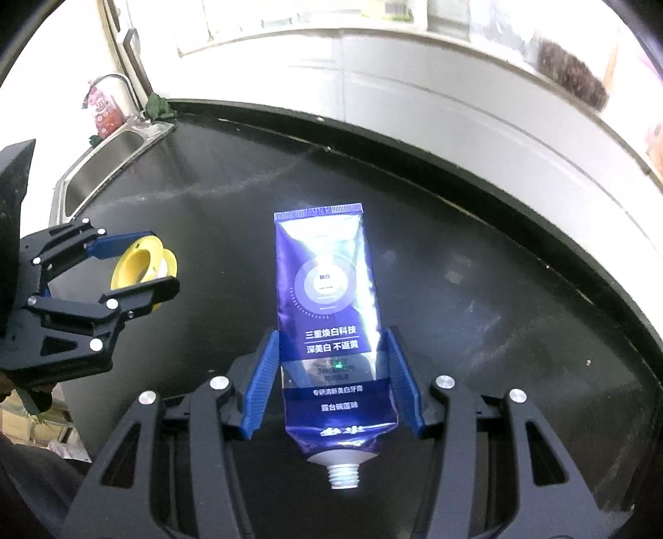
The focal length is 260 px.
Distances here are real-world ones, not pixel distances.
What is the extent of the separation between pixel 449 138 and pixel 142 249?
0.294m

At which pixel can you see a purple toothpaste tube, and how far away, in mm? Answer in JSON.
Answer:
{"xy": [327, 299], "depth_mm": 123}

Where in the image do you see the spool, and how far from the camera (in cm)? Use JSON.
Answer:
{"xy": [141, 265], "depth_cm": 15.1}

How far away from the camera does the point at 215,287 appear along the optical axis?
0.224 meters

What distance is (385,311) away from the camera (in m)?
0.204

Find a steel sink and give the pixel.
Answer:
(108, 162)

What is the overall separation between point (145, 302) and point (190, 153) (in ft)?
1.181

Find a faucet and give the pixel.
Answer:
[127,81]

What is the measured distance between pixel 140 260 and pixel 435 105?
0.294 meters

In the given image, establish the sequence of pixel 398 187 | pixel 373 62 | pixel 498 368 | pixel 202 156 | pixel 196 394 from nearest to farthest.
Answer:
1. pixel 196 394
2. pixel 498 368
3. pixel 373 62
4. pixel 398 187
5. pixel 202 156

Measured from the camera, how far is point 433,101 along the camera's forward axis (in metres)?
0.196

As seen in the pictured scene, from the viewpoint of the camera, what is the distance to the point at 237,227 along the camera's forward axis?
259 mm

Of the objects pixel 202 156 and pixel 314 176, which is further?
pixel 202 156

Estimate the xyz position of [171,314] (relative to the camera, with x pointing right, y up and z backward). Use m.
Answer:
(-0.159, -0.042, -0.212)

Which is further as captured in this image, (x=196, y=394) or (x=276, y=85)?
(x=276, y=85)

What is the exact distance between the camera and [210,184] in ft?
0.996

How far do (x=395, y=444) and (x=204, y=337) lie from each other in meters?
0.180

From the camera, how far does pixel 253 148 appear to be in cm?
34.0

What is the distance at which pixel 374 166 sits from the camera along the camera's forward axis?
0.294m

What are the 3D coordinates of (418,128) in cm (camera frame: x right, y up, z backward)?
(9.2, 15.4, -23.2)

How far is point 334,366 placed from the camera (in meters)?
0.109
